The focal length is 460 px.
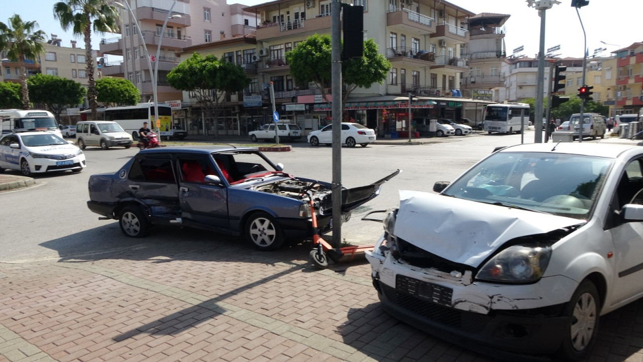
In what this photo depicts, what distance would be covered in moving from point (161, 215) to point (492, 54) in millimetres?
59483

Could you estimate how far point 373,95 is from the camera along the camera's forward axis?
41188mm

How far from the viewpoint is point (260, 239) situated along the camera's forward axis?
645 cm

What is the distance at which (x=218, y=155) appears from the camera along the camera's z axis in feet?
23.8

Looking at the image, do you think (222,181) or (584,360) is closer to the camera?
(584,360)

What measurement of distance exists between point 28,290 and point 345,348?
3886mm

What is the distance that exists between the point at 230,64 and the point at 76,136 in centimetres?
1788

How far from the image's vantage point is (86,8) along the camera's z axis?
3538cm

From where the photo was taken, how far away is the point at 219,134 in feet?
174

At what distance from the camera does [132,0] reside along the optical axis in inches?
2133

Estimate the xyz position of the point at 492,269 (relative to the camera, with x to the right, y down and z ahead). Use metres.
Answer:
(1.21, 0.62, 3.21)

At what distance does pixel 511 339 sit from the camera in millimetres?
3158

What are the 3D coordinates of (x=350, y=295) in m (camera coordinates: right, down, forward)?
(0.30, 1.19, 4.76)

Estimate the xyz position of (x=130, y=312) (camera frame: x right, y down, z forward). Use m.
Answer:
(-1.86, 1.28, 4.42)

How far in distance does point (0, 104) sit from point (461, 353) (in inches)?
2608

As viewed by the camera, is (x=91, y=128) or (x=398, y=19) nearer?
(x=91, y=128)

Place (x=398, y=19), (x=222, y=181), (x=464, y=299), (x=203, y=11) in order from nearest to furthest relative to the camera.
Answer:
(x=464, y=299) → (x=222, y=181) → (x=398, y=19) → (x=203, y=11)

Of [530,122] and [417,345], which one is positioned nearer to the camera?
[417,345]

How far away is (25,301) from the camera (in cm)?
486

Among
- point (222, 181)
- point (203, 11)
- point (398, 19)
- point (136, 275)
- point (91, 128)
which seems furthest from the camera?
point (203, 11)

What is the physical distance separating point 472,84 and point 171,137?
37.6m

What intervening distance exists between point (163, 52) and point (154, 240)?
53.1 meters

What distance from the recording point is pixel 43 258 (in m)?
6.77
